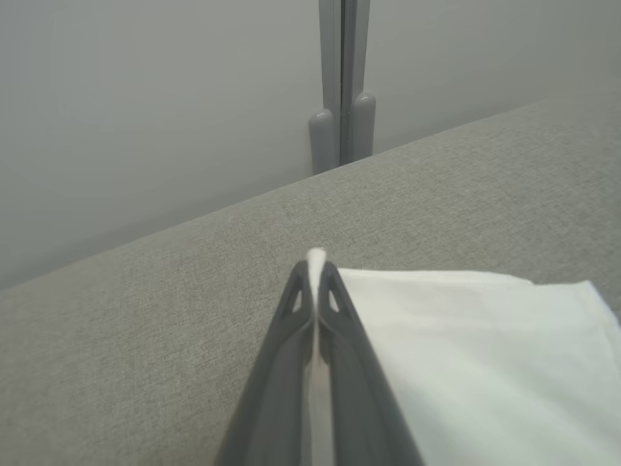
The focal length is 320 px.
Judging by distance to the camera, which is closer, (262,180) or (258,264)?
(258,264)

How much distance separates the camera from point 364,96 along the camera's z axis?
1.474ft

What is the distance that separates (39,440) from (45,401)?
0.66 inches

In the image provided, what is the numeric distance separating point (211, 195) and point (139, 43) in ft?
0.703

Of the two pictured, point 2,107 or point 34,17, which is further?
point 2,107

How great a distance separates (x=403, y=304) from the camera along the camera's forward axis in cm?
15.3

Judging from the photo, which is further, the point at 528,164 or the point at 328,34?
the point at 328,34

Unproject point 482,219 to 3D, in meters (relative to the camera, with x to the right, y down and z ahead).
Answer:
(0.104, -0.008, 0.190)

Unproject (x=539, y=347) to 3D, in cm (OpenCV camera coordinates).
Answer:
(10.0, 5.0, 13.7)

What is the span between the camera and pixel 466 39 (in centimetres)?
43.1

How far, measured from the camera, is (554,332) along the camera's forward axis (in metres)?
0.140

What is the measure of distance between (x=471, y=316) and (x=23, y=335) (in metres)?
0.230

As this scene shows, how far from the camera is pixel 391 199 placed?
0.209 meters

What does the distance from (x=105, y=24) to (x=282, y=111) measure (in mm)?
198

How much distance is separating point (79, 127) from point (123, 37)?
0.106 m

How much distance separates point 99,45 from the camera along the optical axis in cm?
28.1

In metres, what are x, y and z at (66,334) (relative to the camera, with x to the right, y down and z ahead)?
(-0.128, 0.053, 0.169)

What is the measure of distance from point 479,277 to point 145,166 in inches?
15.06

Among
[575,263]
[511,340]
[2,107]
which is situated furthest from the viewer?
[2,107]

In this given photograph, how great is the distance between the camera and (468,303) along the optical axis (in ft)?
0.495

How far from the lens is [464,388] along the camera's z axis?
0.131 meters

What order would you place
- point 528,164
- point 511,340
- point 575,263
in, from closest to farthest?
point 511,340, point 575,263, point 528,164

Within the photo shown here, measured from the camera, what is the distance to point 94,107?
319mm
